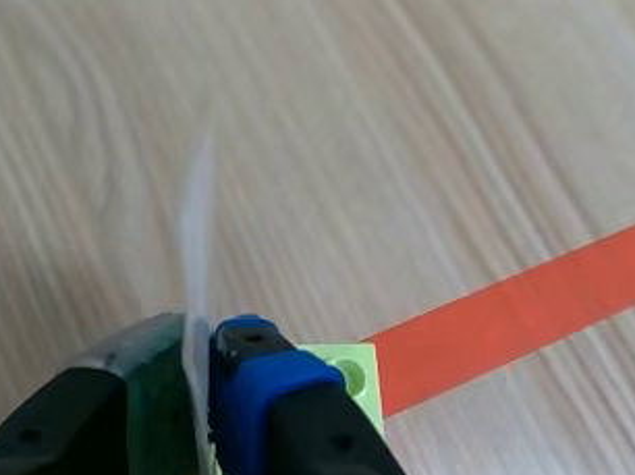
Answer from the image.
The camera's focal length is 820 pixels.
The surface at (133, 79) has a depth from the camera of 22.6 cm.
Relative to the camera, the surface at (175, 84) sits at a depth of 22.8 cm.
Looking through the camera, the surface at (484, 59) is about 24.8 cm away.
In the depth comparison of the surface at (455, 28) and the surface at (368, 266), the closer one is the surface at (368, 266).
The surface at (387, 98) is at a depth of 23.6 cm.
The real-world distance between the surface at (368, 266) and the surface at (484, 59) is approximately 7.8 cm.
The camera sees the surface at (503, 252) at a depth of 22.2 cm.
